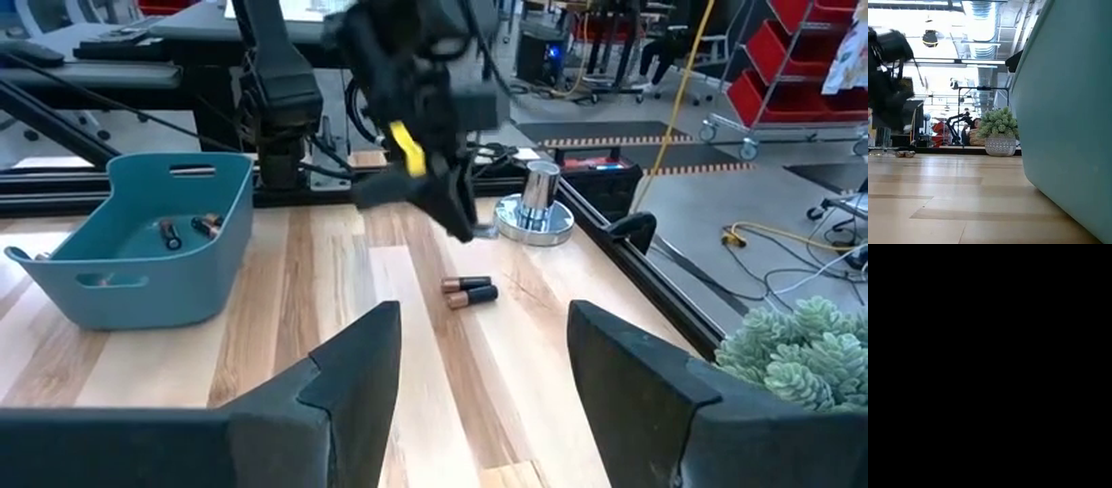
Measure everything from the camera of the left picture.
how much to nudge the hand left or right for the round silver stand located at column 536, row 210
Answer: Right by 104 millimetres.
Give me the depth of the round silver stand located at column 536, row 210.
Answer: About 533 millimetres.
